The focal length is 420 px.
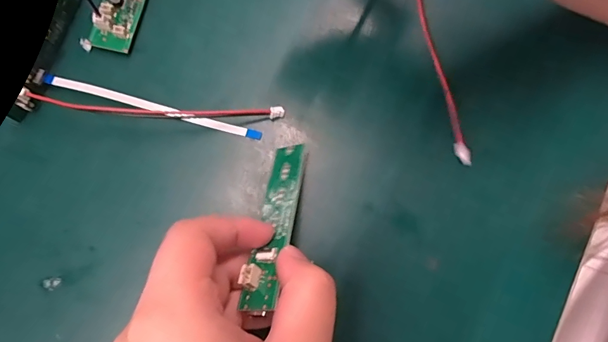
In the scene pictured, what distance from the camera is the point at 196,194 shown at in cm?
21.2

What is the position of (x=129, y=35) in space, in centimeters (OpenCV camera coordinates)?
(-9.4, -7.3, 22.5)

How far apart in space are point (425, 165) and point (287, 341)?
0.128 metres

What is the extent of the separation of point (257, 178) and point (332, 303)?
0.286 feet

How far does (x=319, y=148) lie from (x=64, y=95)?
0.441 ft

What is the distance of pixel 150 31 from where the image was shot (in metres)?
0.232

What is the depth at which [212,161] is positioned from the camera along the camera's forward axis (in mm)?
216

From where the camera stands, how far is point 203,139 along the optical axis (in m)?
0.218

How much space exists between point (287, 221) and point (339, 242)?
0.114 feet

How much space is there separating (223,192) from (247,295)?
0.062 meters

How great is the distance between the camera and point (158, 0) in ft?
0.776

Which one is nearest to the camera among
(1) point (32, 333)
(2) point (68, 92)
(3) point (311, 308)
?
(3) point (311, 308)

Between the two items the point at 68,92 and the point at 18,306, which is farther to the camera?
the point at 68,92

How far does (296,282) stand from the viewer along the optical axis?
147 millimetres

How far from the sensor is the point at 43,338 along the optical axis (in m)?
0.190

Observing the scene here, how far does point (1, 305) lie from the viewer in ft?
0.635

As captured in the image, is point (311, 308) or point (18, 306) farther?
point (18, 306)

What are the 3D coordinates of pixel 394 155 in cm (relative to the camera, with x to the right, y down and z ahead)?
(4.9, -0.8, 22.3)

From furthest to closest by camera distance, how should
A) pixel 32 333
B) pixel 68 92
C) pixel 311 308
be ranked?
pixel 68 92
pixel 32 333
pixel 311 308

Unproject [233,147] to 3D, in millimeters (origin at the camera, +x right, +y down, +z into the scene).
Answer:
(-37, -12, 217)

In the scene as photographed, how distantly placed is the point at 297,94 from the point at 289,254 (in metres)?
0.095

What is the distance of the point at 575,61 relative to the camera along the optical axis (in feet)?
0.750
